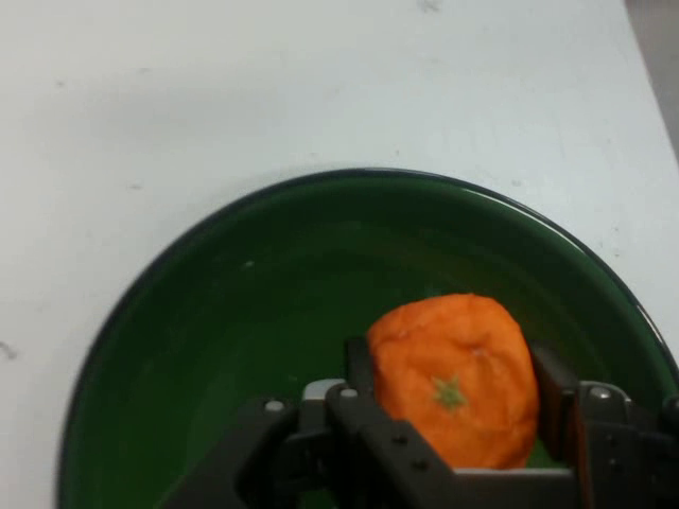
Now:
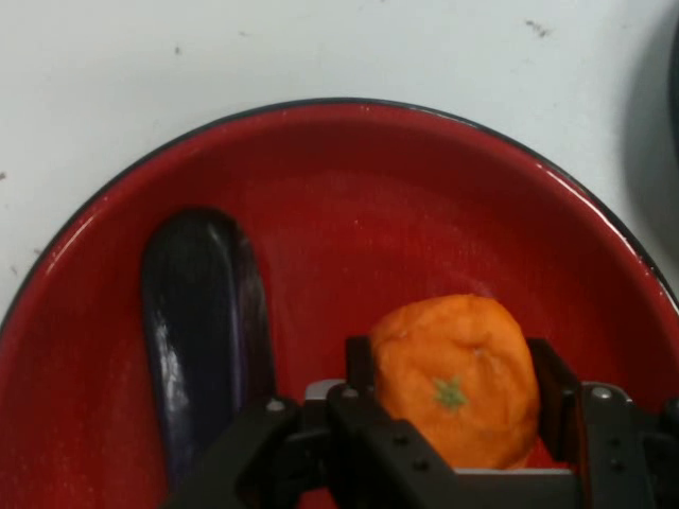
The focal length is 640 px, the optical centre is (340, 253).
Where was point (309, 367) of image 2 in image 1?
out of view
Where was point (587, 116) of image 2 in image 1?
[42, 456]
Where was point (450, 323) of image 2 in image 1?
moved
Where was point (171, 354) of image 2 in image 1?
out of view
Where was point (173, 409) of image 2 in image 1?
out of view
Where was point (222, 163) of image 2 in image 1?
out of view
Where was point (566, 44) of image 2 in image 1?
[32, 376]
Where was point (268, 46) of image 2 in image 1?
out of view
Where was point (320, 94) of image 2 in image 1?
out of view
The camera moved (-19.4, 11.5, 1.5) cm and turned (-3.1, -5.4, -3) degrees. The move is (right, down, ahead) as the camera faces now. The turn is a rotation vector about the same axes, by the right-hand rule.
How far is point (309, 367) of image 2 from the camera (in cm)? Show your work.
In image 1: out of view, so can't triangulate
Depth ~ 24.6 cm
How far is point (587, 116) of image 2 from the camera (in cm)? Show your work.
In image 1: (42, 456)
Lens distortion: small
Without the rotation = (42, 456) rotated by (3.1, 5.4, 3) degrees = (108, 398)
Shift in x = 108 - 587 = -479 px
Pixels from centre = 108 - 340 = -232 px
Depth = (focal length * move right - pixels from centre * move ahead) / shift = (640 * (-19.4) - (-232) * 1.5) / (-479) = (-12416 - (-348)) / (-479) = -12068 / (-479) = 25.2 cm
